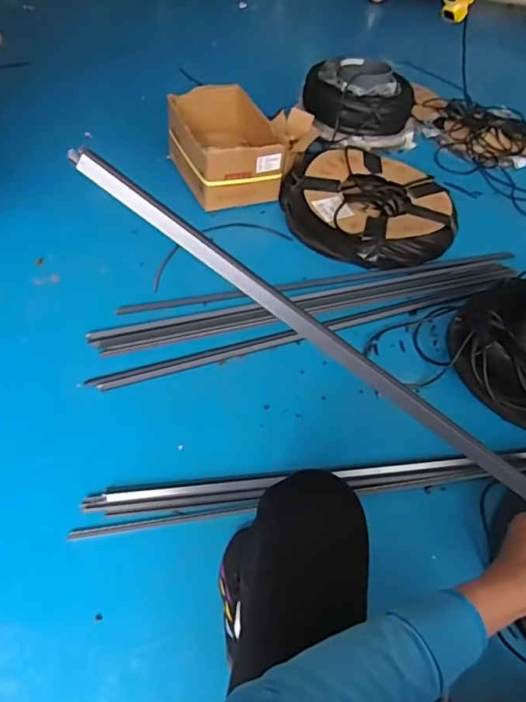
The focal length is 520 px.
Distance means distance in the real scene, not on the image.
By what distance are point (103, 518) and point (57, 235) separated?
0.839m

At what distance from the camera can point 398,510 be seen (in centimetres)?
103.7

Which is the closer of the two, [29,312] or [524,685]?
[524,685]

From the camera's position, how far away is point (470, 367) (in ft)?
4.062

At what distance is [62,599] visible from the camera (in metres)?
0.865

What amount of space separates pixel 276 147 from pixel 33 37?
1.417 meters

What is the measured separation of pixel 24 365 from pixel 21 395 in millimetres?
87

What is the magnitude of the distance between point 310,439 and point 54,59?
1965mm

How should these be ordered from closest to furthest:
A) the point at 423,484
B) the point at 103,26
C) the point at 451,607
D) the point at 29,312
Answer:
1. the point at 451,607
2. the point at 423,484
3. the point at 29,312
4. the point at 103,26

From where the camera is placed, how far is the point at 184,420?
3.696 feet

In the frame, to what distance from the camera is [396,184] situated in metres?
1.706

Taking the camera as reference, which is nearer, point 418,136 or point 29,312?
point 29,312

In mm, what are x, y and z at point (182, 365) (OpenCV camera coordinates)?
(-190, 35, 1222)

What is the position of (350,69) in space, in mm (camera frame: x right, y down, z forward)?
(304, -980, 1870)

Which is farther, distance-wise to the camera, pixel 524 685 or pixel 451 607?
pixel 524 685

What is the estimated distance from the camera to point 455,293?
4.644 feet

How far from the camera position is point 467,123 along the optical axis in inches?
80.63

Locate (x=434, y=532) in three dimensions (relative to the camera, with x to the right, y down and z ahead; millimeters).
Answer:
(334, 355, 1009)

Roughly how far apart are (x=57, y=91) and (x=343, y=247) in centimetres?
137.0

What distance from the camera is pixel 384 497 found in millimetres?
1058

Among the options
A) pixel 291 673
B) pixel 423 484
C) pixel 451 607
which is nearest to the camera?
pixel 291 673

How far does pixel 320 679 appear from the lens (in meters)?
0.363

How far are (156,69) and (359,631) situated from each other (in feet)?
7.726
